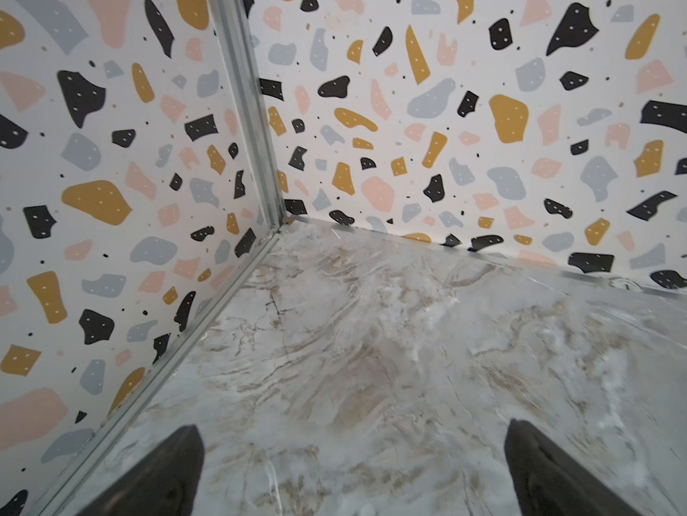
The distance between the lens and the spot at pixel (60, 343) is 32.5cm.
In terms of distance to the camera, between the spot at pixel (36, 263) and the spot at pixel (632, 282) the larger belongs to the spot at pixel (632, 282).
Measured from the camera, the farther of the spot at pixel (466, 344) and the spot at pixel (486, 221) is the spot at pixel (486, 221).
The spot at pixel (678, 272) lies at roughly 41.2cm from the camera.
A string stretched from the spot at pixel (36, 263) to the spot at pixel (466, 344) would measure 44.5cm.
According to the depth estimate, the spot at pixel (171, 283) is 43.4cm from the camera.
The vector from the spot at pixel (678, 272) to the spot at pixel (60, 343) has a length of 75.9cm.
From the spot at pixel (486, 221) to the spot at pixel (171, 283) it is 46.6cm.
